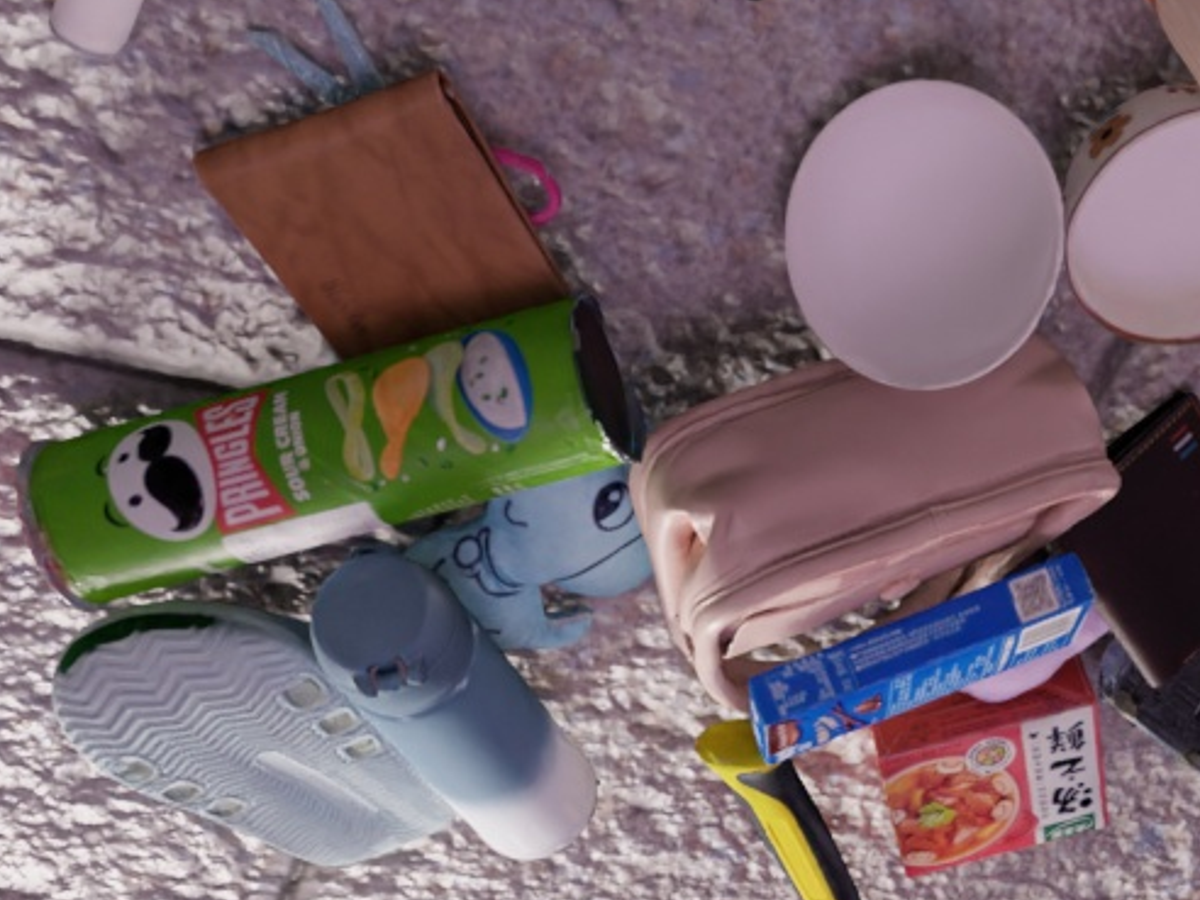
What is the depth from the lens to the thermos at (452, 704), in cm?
98.6
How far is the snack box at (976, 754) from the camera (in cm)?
116.6
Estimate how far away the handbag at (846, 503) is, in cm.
99.3
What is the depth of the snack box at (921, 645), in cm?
101.0
